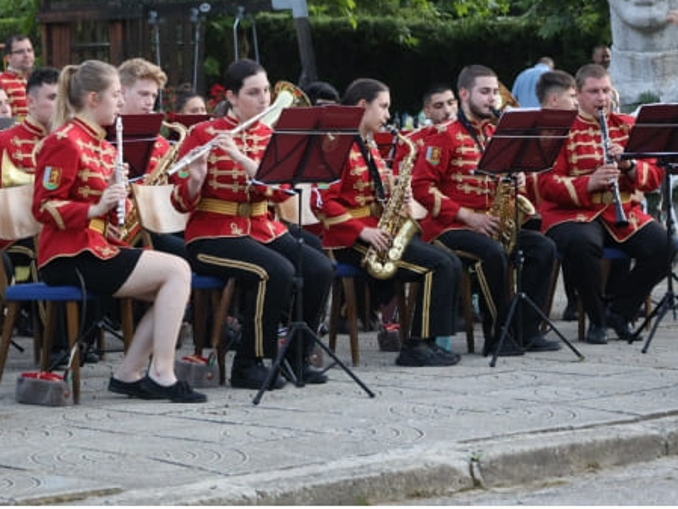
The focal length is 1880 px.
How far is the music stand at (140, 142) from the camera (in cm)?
1004.7
